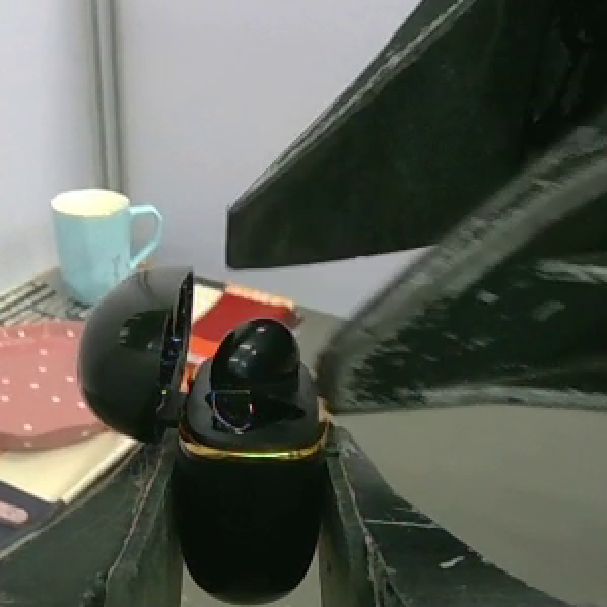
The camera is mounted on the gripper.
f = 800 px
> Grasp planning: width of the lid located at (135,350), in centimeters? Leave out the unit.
1.6
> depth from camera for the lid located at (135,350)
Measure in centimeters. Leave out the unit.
11.9
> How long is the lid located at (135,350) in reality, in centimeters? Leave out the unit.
2.7
